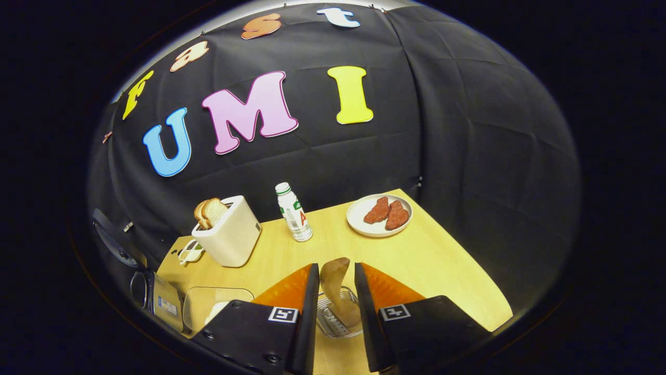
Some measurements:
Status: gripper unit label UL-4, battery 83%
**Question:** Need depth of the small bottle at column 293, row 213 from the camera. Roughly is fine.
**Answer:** Roughly 419 mm from the viewpoint.

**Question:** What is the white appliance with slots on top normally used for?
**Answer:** Toasting bread

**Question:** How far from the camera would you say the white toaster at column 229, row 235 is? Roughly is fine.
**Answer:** Around 363 mm.

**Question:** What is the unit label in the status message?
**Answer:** UL-4

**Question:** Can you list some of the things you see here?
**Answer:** Toaster, bread, bottle, plate, table, colorful letters, gripper

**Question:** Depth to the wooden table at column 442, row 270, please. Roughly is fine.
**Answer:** About 253 mm.

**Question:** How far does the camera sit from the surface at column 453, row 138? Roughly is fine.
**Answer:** Somewhere near 580 mm.

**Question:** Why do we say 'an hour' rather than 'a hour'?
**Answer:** The h in 'hour' is silent, so the word starts with a vowel sound and takes 'an'.

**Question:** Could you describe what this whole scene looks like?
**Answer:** A gripper with orange and black fingers reaches over a light wooden table set with kitchen and food items. Behind the table hangs a black cloth decorated with big colorful letters. The view is rounded and dark at the edges, as with a fisheye lens.

